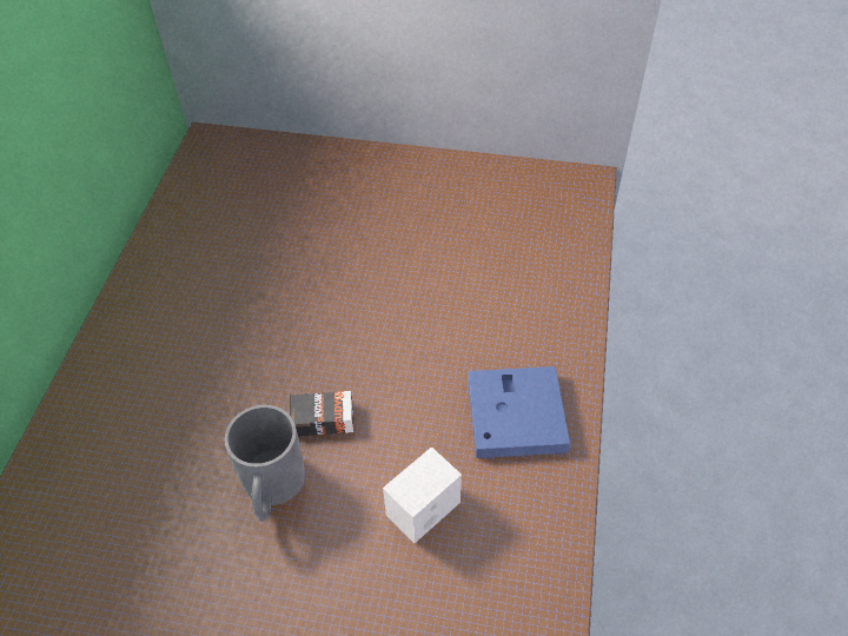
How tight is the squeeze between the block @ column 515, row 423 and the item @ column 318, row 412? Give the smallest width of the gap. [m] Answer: 0.14
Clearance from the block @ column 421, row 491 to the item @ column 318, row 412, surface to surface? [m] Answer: 0.11
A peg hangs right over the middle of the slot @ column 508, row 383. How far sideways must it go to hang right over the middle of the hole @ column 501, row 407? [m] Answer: 0.04
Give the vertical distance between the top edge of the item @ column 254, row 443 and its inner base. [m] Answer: 0.09
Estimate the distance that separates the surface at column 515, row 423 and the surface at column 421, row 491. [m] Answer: 0.16
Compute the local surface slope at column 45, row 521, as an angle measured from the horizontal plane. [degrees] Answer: 0
